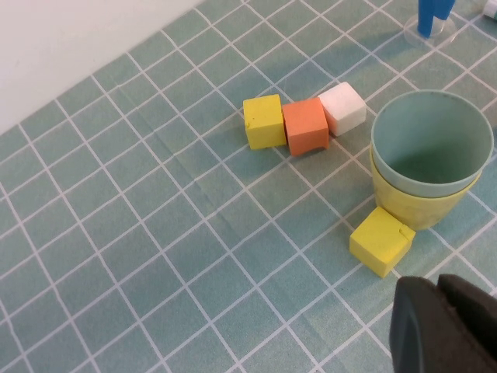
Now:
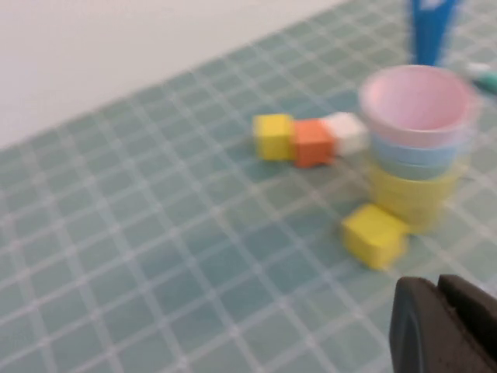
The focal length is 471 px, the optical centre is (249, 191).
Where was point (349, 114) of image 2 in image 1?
[346, 86]
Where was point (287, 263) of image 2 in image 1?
[289, 277]
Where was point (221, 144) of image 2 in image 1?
[206, 129]
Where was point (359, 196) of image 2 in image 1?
[363, 187]
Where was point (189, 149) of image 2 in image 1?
[172, 138]
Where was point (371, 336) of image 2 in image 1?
[382, 359]
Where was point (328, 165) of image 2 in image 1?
[327, 149]
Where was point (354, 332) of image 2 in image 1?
[364, 356]
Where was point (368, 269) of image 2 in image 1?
[376, 279]
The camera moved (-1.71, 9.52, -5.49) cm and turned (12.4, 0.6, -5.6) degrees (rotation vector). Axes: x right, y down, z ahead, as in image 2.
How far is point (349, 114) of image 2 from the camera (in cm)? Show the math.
Same point in image 1: (346, 86)
Lens distortion: small
With the camera's turn undone = (346, 86) rotated by (-12.4, -0.6, 5.6) degrees = (343, 199)
Disparity in y = 199 - 114 = 85 px
Pixels from centre = 199 - 191 = 8 px
Depth = (focal length * move down - pixels from centre * move ahead) / disparity = (471 * 9.52 - 8 * (-5.49)) / 85 = (4483.92 - (-43.92)) / 85 = 4527.84 / 85 = 53.3 cm
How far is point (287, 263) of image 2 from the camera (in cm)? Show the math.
Same point in image 1: (289, 277)
Lens distortion: small
With the camera's turn undone = (289, 277) rotated by (-12.4, -0.6, 5.6) degrees = (272, 392)
Disparity in y = 392 - 263 = 129 px
Pixels from centre = 392 - 191 = 201 px
Depth = (focal length * move down - pixels from centre * move ahead) / disparity = (471 * 9.52 - 201 * (-5.49)) / 129 = (4483.92 - (-1103.49)) / 129 = 5587.41 / 129 = 43.3 cm
